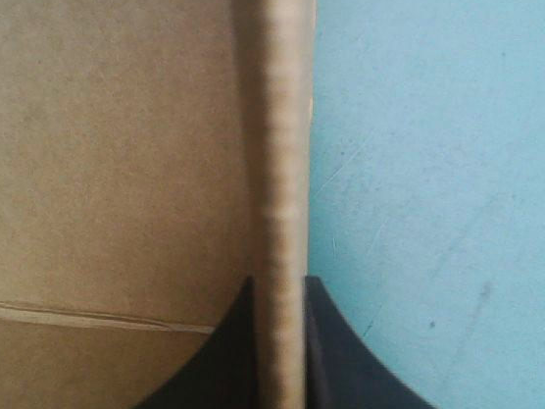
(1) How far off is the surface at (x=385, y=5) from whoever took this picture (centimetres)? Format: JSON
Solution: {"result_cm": 30.8}
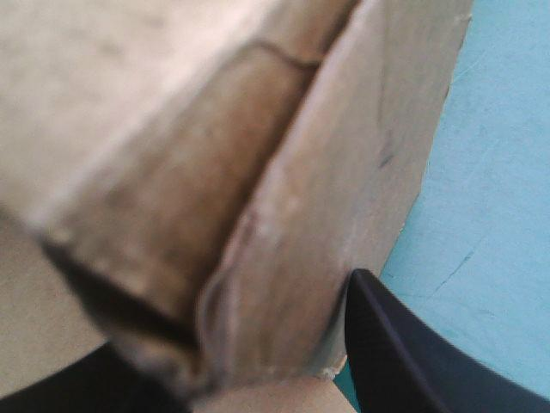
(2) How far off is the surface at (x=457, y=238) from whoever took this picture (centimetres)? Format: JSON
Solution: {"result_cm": 21.2}
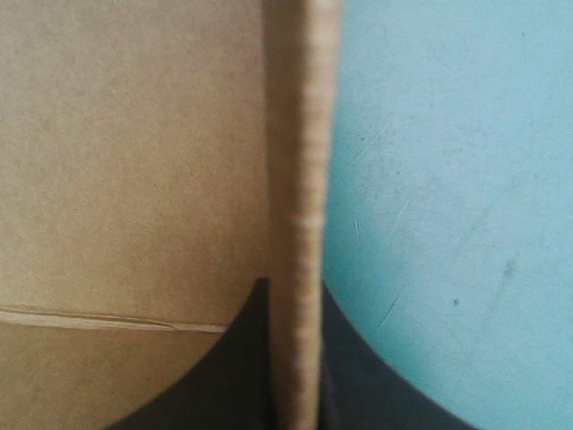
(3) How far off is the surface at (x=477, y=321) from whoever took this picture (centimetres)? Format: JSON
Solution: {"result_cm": 27.4}
